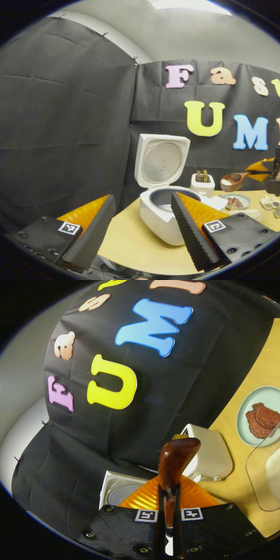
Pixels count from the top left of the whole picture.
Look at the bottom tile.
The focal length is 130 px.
> Can you tell how far the wooden spoon at <174, 460> is from the camera (millimeters)?
81
> Guess how far the point at <176, 505> is from the lens. (in millimeters)
68
> Depth to the point at <191, 422>, please. (in millimeters)
727
